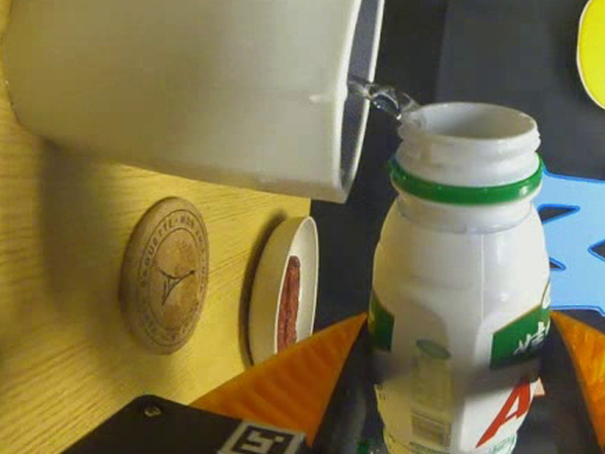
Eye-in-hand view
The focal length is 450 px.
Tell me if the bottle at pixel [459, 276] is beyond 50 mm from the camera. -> yes
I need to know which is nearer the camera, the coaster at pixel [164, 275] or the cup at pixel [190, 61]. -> cup
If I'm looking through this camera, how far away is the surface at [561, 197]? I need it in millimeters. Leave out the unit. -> 746
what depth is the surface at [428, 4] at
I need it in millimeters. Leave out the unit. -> 711
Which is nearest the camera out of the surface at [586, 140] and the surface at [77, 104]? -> surface at [77, 104]
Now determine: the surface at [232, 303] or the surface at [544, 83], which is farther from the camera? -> surface at [544, 83]
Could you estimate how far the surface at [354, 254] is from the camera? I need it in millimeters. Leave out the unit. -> 833
